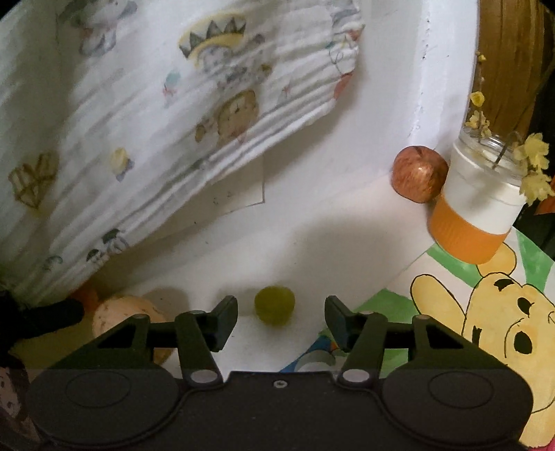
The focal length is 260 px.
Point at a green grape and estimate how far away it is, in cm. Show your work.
Location: (274, 303)
Endpoints: (255, 305), (294, 305)
Span in pixels = 294 - 255 = 39 px
Actual span ≈ 2.6 cm
Depth = focal length · actual span / span in pixels = 260 · 2.6 / 39 = 17.3 cm
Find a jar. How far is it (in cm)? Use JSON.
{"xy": [480, 201], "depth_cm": 15.4}
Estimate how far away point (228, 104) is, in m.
0.12
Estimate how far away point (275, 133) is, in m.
0.16
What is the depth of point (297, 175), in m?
0.23
